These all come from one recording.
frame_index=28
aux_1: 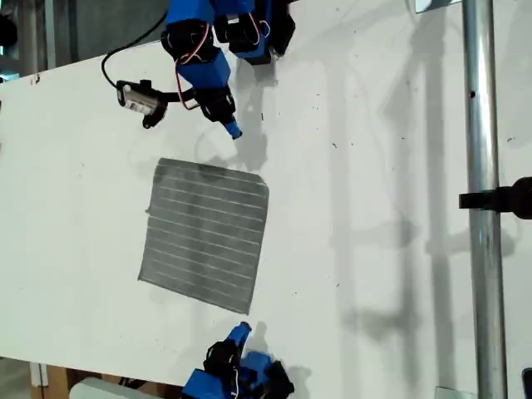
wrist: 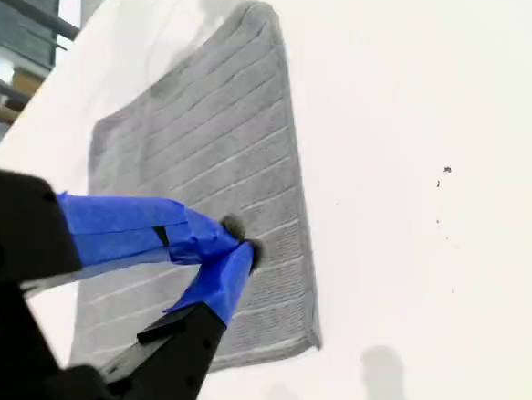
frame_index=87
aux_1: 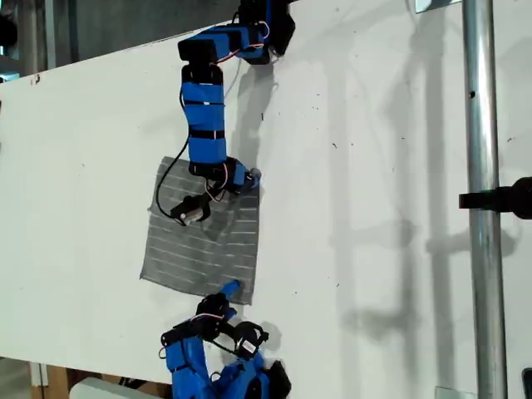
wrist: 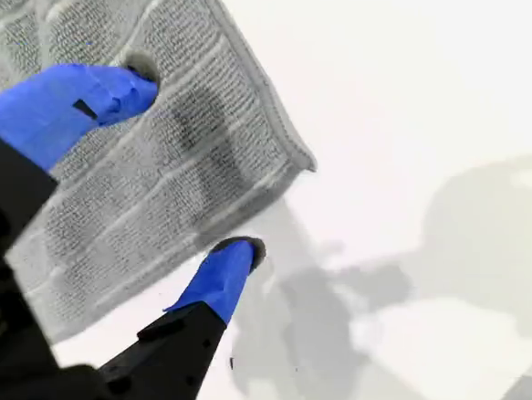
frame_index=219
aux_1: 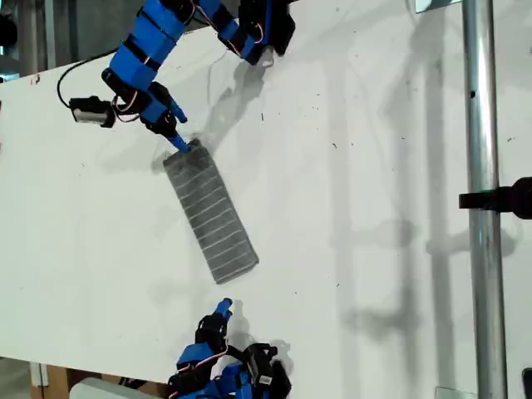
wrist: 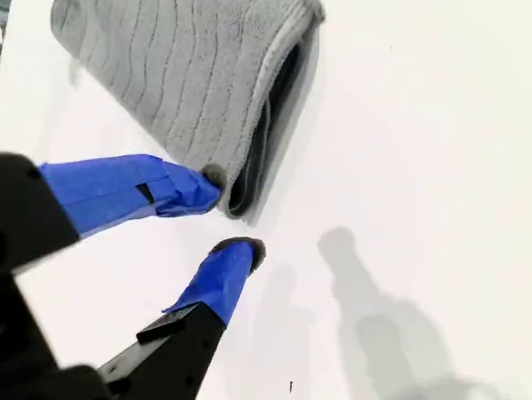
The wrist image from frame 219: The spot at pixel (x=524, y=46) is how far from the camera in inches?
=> 5.0 in.
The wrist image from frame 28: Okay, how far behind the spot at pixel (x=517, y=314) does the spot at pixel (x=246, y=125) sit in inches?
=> 5.2 in.
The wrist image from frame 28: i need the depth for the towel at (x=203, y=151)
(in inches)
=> 12.8 in.
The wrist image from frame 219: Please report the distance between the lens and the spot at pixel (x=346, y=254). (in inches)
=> 7.0 in.
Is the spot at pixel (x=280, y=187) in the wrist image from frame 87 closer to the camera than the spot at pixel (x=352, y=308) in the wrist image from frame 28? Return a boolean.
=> True
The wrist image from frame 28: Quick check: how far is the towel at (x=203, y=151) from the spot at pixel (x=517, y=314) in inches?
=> 9.2 in.
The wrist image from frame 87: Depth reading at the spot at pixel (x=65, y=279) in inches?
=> 7.6 in.
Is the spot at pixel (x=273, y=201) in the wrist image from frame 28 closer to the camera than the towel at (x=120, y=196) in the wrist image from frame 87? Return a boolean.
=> False
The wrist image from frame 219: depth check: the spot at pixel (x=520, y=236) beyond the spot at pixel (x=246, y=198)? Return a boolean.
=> False
